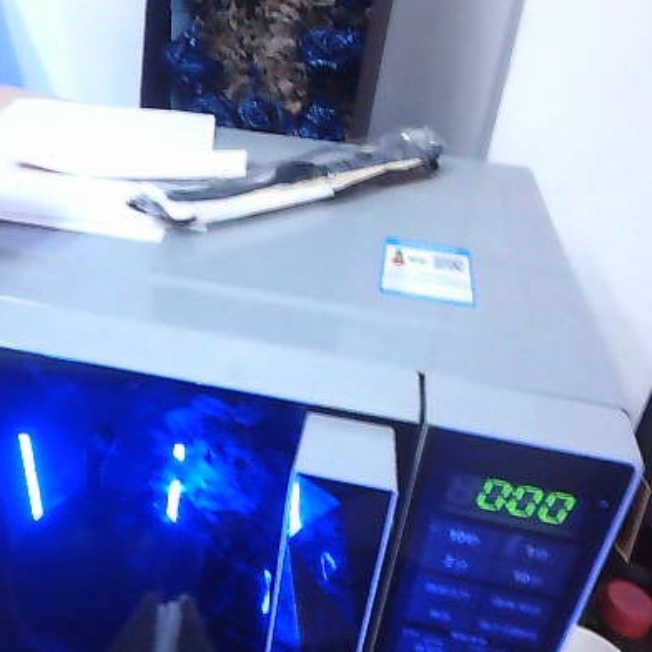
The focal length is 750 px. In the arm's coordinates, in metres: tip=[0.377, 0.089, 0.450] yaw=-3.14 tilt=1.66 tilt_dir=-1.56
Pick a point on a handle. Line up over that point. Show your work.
Handle: pixel (335, 579)
Spot straight below the gripper: below the picture
Gap right in the picture ~ 0.051 m
Gap up in the picture ~ 0.140 m
Picture right, in the arm's axes = (cos(yaw), sin(yaw)) = (cos(-3.14), sin(-3.14)) = (-1.000, -0.002)
Picture up, in the arm's axes = (-sin(yaw), cos(yaw)) = (0.002, -1.000)
Move = gap right * picture right + gap up * picture up = 0.051 * (-1.000, -0.002) + 0.140 * (0.002, -1.000) = (-0.051, -0.140) m
Goal = tip + move = (0.377, 0.089) + (-0.051, -0.140) = (0.326, -0.051) m
Length of the move = sqrt((-0.051)**2 + (-0.140)**2) = 0.149 m
Already lined up (within 0.02 m)? 0.149 >= 0.02, so no
